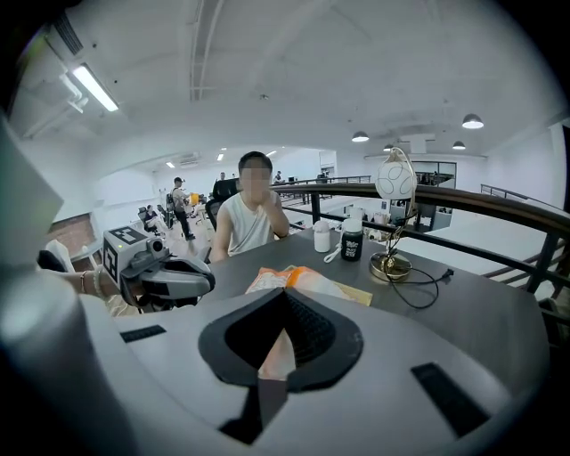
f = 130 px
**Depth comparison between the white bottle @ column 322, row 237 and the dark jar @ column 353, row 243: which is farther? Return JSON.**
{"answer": "white bottle"}

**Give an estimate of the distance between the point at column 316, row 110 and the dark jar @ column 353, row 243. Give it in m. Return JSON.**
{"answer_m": 4.28}

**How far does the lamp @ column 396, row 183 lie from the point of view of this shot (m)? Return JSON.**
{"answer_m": 0.30}

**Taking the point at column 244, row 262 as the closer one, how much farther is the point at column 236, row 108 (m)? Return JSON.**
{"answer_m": 1.96}

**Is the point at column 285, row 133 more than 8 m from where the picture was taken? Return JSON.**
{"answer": false}

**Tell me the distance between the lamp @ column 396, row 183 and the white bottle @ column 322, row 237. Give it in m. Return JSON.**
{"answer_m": 0.34}

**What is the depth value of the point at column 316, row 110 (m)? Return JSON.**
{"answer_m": 3.12}

